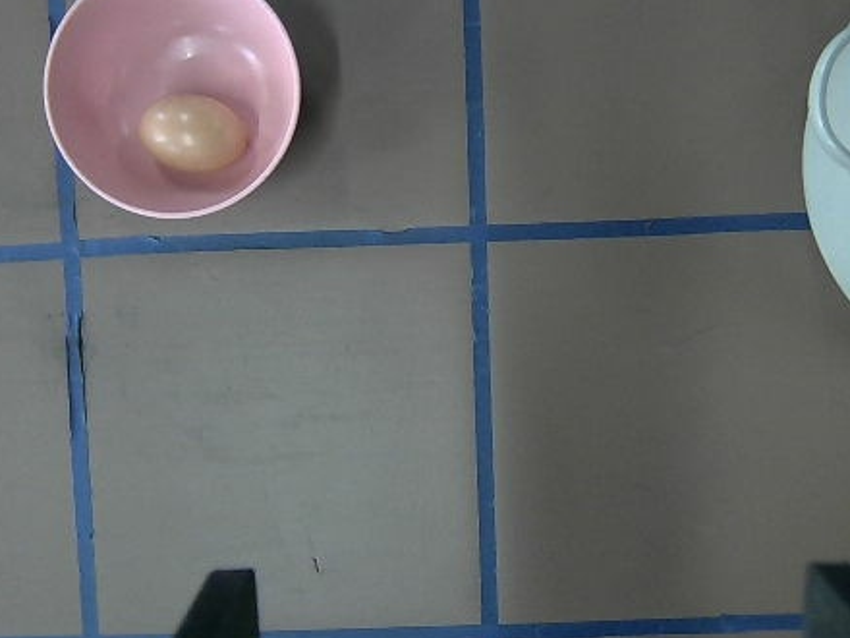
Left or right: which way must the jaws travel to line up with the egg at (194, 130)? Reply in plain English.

To line up with the egg at (194, 130), the gripper must shift left.

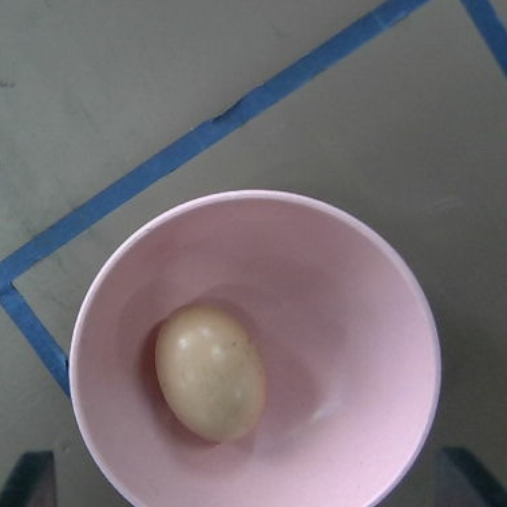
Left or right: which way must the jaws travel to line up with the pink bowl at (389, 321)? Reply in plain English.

To line up with the pink bowl at (389, 321), the gripper must shift right.

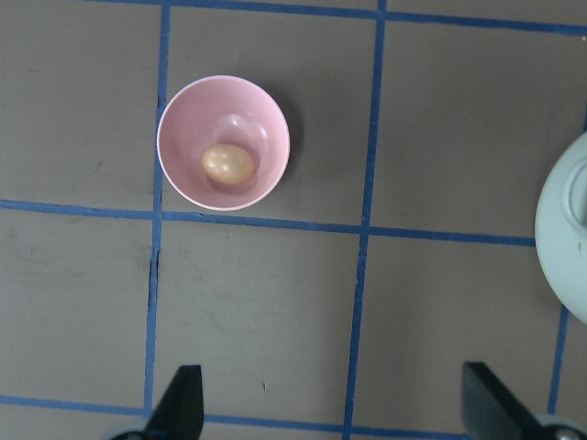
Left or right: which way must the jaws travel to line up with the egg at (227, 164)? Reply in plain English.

To line up with the egg at (227, 164), the gripper must shift left.

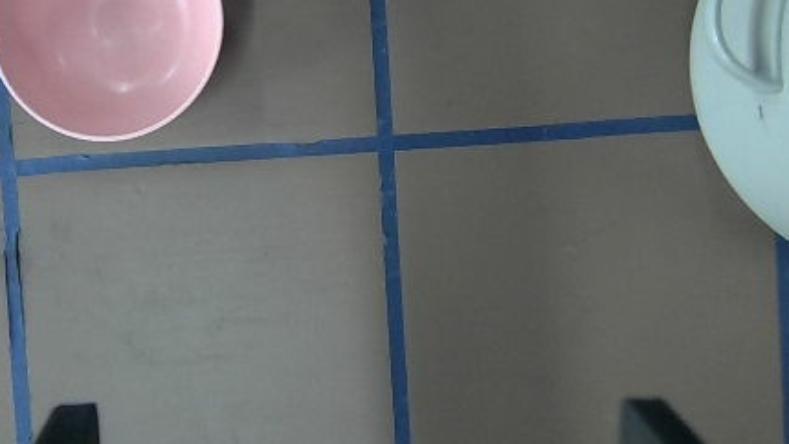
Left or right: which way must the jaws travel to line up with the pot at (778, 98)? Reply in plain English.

To line up with the pot at (778, 98), the gripper must shift right.

